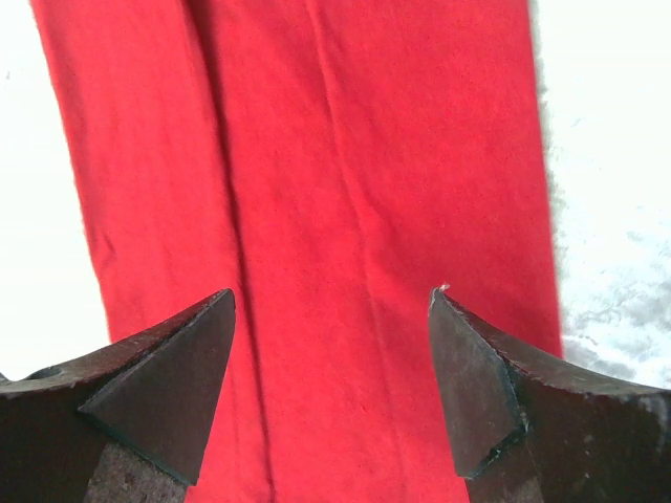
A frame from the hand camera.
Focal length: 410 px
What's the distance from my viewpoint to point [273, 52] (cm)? roughly 19.9 cm
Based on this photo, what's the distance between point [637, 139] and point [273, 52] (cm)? roughly 16.5 cm
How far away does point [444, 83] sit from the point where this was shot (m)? roughly 0.179 m
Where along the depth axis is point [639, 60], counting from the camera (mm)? roughly 158 mm
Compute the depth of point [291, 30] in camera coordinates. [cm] roughly 19.4 cm
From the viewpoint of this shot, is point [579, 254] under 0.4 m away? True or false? true
